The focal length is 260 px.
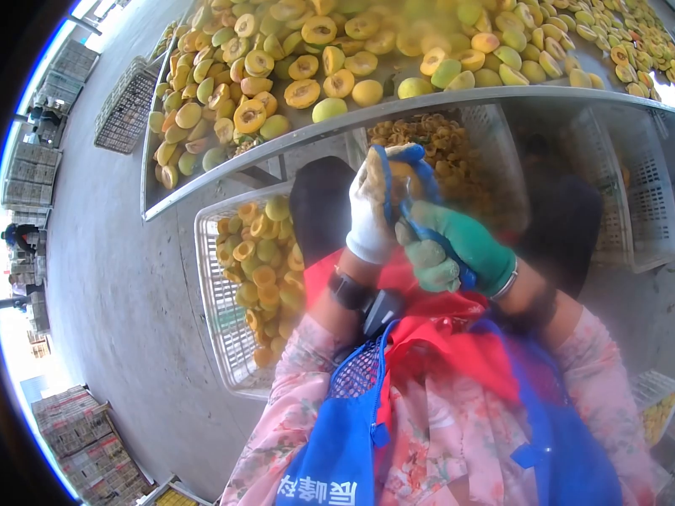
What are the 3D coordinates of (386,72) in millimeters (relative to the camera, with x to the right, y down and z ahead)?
(77, -348, 405)

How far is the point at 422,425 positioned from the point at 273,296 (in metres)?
0.564

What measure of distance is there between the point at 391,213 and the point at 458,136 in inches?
22.20

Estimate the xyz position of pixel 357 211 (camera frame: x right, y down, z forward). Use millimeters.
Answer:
(23, -48, 294)

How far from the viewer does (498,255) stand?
233 millimetres

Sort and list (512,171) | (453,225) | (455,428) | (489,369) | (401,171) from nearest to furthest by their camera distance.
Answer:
(455,428), (489,369), (453,225), (401,171), (512,171)

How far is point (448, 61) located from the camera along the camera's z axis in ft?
0.996

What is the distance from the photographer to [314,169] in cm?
41.0

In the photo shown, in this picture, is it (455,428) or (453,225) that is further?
(453,225)

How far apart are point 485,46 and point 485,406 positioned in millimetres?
529

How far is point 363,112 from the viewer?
1.131 feet

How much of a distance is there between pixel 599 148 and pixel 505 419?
2.579 ft

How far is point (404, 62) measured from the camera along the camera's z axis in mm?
391

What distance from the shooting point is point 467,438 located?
13.4 centimetres

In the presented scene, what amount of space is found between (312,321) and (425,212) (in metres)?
0.198

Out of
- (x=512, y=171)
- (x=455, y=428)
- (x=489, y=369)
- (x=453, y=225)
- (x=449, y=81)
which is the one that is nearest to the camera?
(x=455, y=428)

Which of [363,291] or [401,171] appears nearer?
[401,171]

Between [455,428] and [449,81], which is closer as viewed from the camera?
[455,428]

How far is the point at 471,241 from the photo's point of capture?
0.233 metres

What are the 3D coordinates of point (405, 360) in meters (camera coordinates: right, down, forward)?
(0.064, 0.106, 0.232)

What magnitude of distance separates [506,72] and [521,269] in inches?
13.46

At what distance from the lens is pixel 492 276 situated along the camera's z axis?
0.786 ft

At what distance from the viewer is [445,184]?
0.587m
